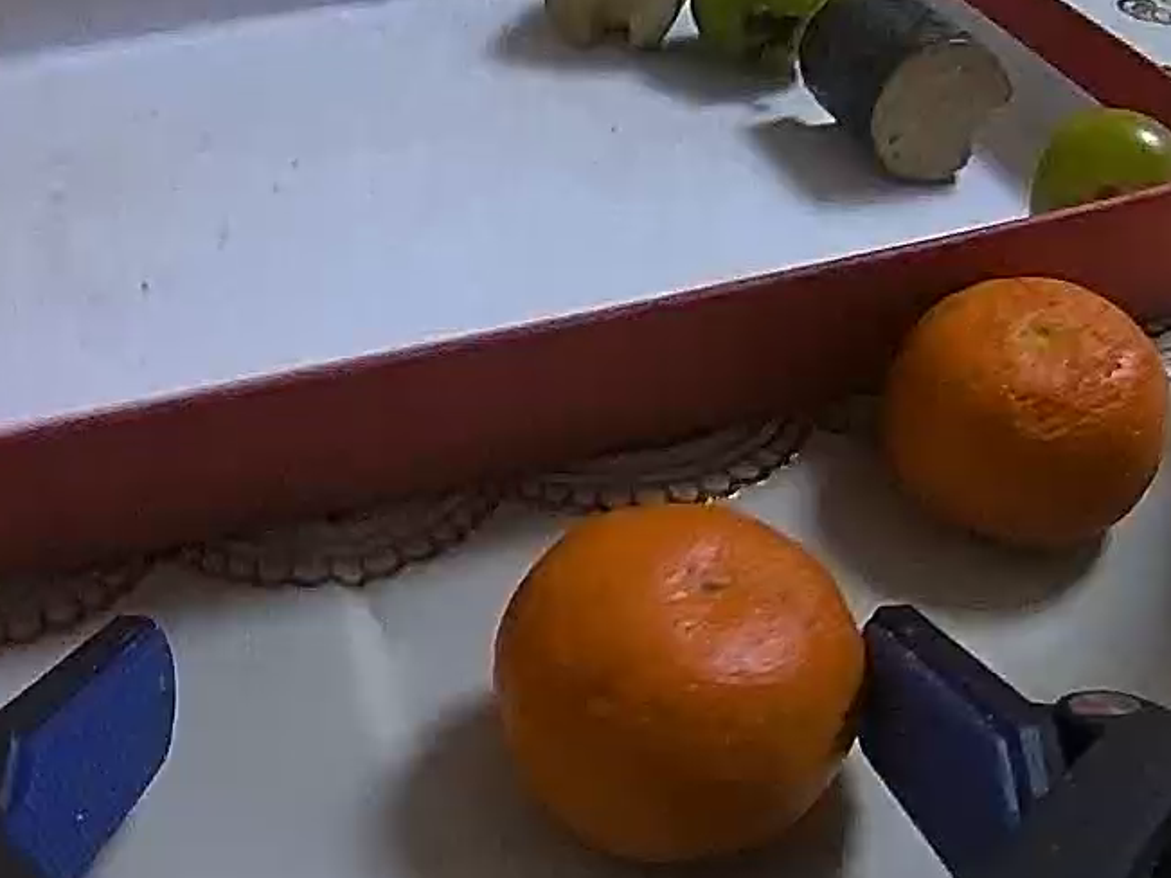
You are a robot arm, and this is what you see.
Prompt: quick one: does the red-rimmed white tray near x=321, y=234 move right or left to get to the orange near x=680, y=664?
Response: Right.

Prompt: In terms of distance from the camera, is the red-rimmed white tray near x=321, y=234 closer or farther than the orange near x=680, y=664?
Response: Farther.

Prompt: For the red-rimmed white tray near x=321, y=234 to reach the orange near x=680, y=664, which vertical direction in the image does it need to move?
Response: Down.

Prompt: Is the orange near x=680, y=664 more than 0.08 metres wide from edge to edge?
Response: No.

